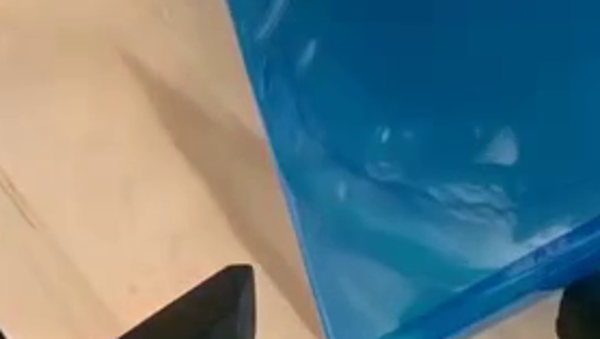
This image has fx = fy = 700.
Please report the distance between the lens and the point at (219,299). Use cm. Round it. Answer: Approx. 9 cm
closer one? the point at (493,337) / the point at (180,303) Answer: The point at (180,303)
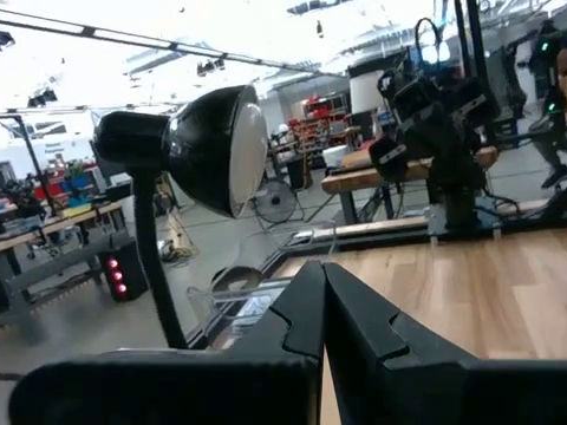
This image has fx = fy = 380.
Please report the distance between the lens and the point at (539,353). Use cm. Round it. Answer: Approx. 38 cm
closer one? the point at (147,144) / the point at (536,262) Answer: The point at (147,144)
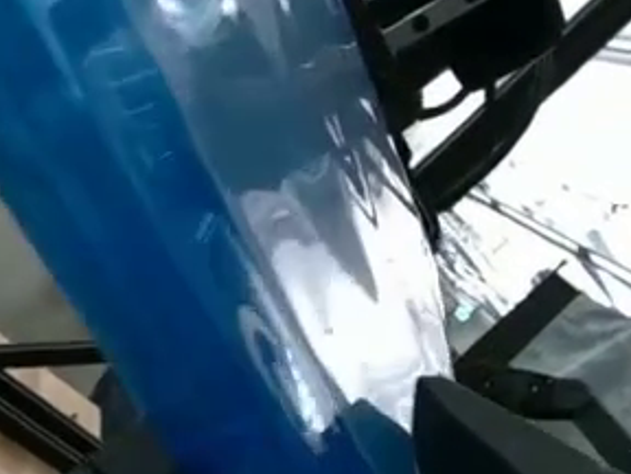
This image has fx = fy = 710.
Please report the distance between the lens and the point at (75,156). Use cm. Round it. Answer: Approx. 7 cm
